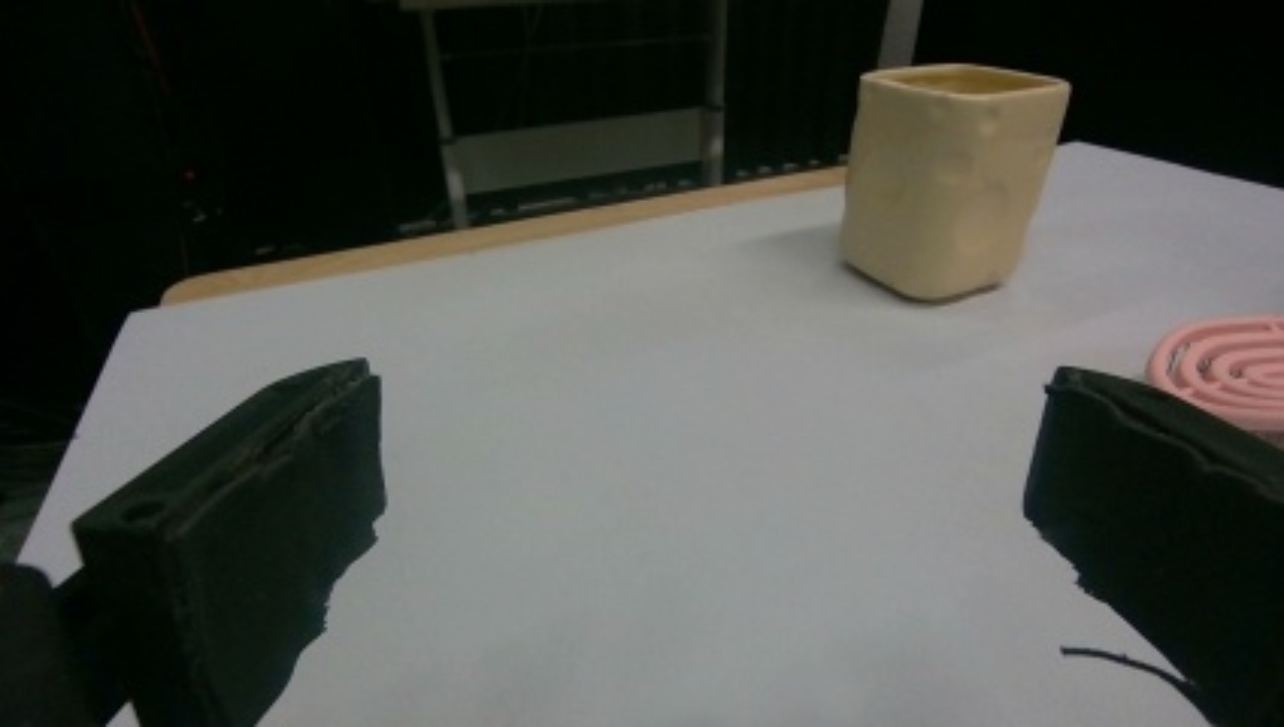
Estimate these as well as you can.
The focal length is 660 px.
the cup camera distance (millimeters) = 312
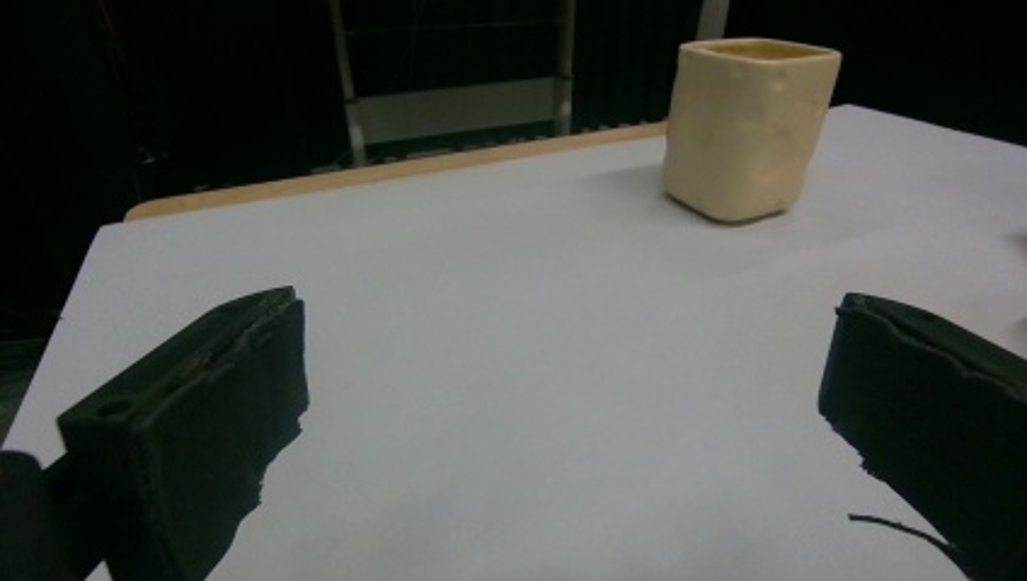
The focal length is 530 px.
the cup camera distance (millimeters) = 320
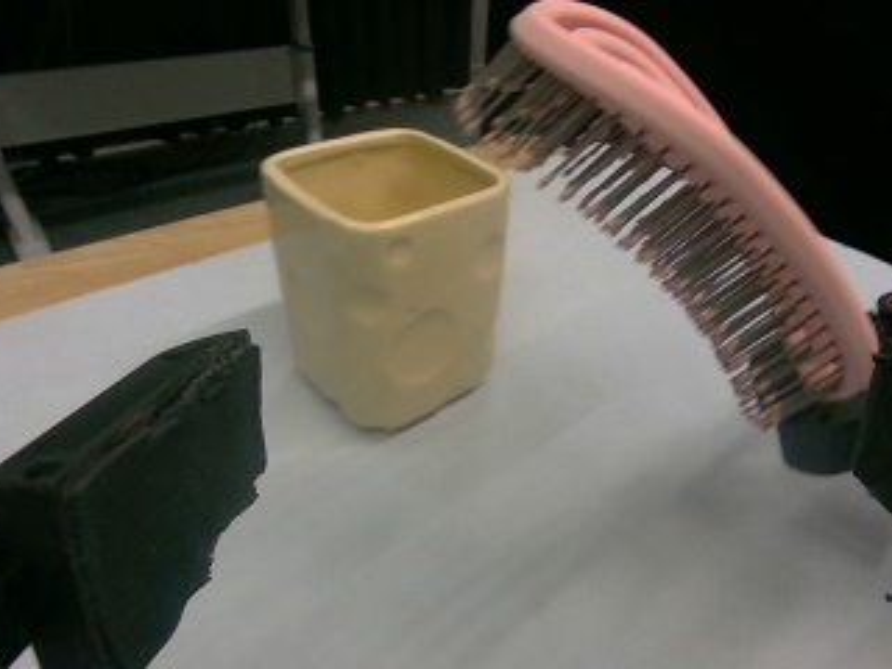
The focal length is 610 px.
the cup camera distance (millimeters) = 299
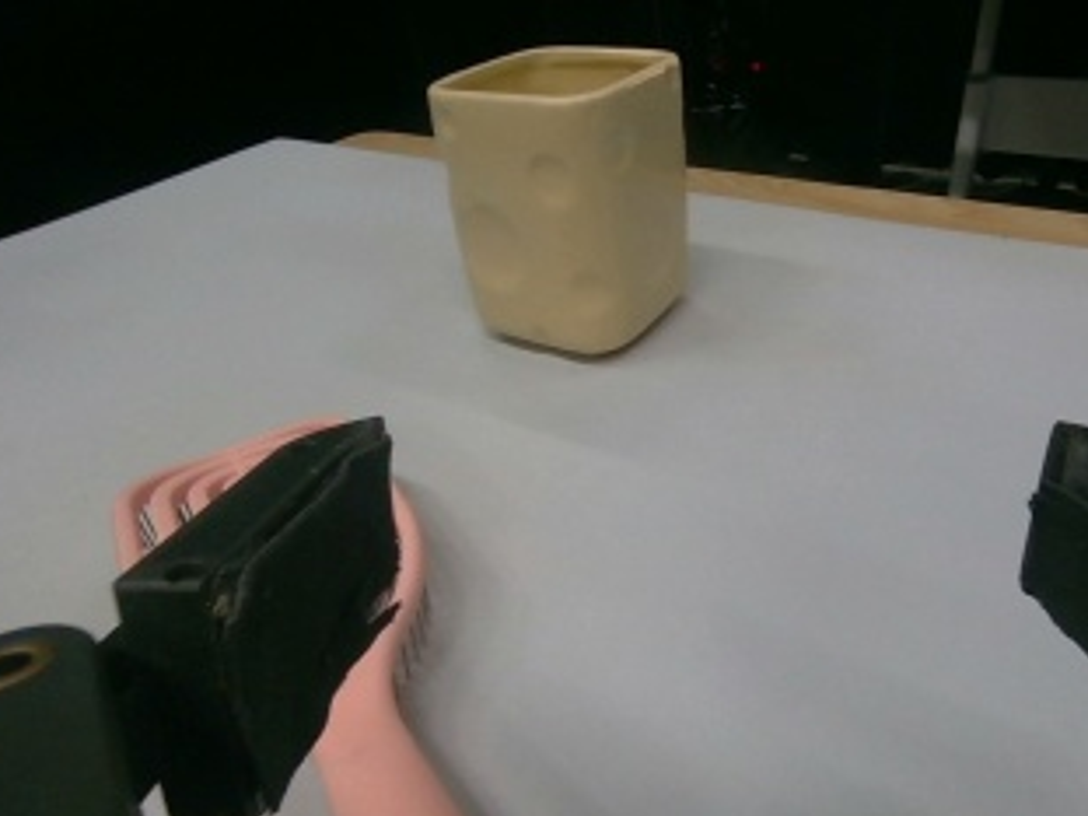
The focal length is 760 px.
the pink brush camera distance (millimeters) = 159
